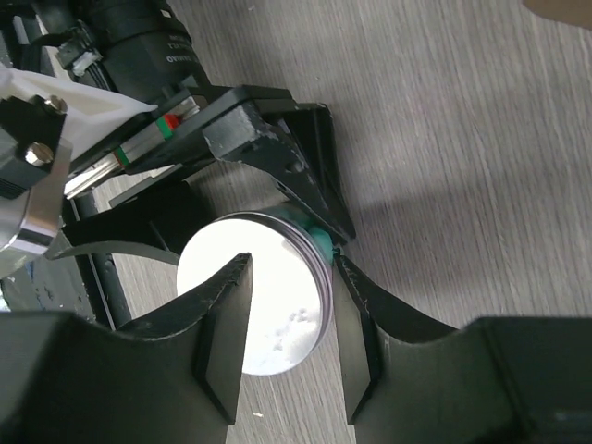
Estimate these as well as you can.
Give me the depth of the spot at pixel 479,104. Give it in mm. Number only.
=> 189
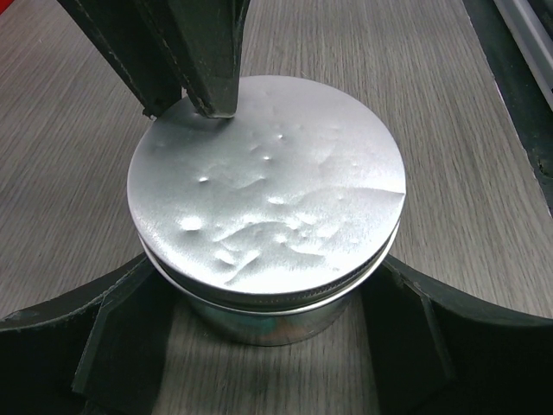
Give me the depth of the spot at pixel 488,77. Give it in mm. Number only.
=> 228
